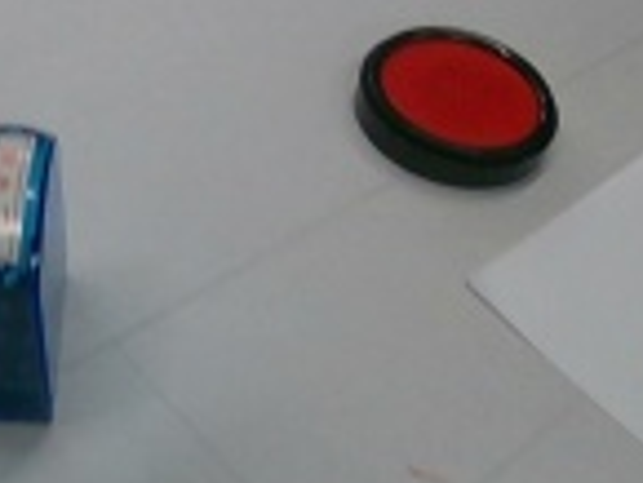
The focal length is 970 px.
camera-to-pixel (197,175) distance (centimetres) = 30.1
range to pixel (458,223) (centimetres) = 31.0
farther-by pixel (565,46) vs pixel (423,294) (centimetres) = 10.2
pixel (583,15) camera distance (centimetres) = 40.5
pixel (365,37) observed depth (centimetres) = 36.6
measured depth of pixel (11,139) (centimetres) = 21.5
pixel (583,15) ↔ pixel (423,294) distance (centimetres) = 17.6
